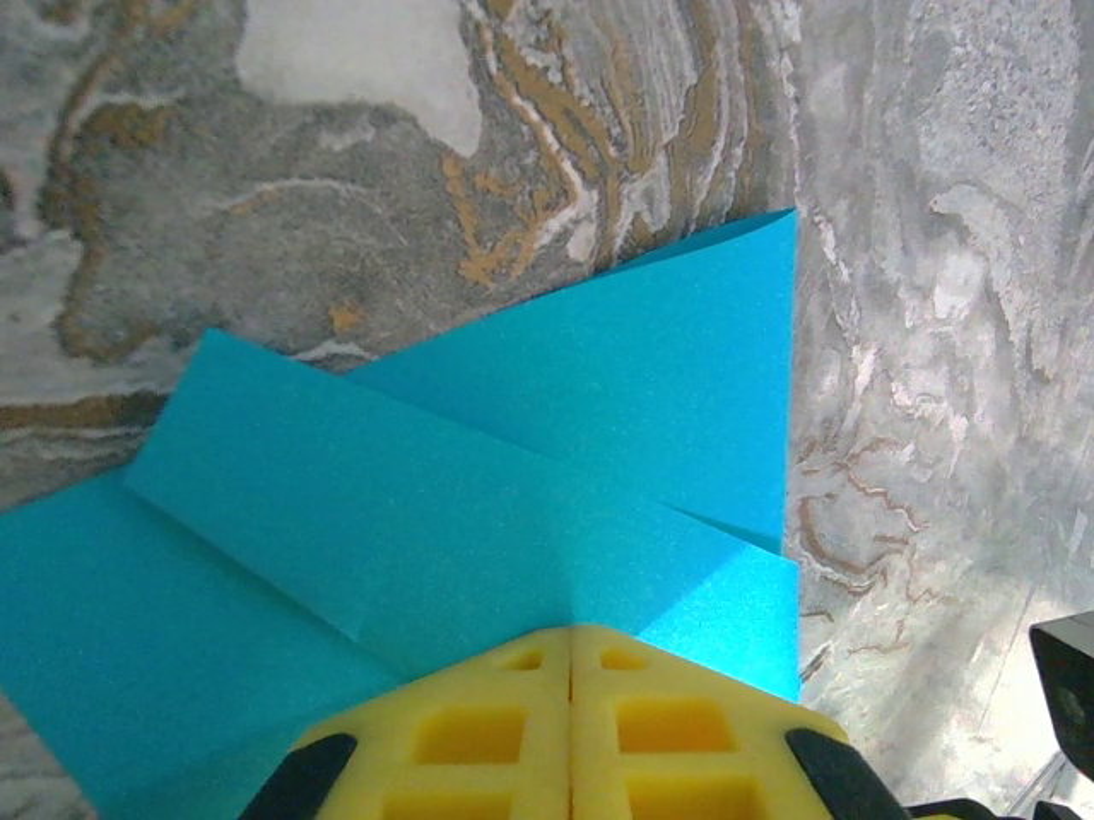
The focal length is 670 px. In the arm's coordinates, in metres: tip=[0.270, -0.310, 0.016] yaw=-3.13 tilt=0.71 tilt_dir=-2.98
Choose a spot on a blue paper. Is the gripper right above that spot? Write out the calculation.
Blue paper: at (435, 538)
Where the gripper would land: (559, 658)
Gap right in the picture ≈ -0.018 m
Gap up in the picture ≈ 0.027 m
Picture right, in the arm's axes = (cos(yaw), sin(yaw)) = (cos(-3.13), sin(-3.13)) = (-1.000, -0.012)
Picture up, in the arm's axes = (-sin(yaw), cos(yaw)) = (0.012, -1.000)
Move = gap right × picture right + gap up × picture up = -0.018 × (-1.000, -0.012) + 0.027 × (0.012, -1.000) = (0.018, -0.027) m
Goal = tip + move = (0.270, -0.310) + (0.018, -0.027) = (0.288, -0.337) m
Distance to move = √(0.018² + (-0.027)²) = 0.032 m
Lined up (within 0.02 m)? 0.032 ≥ 0.02, so no
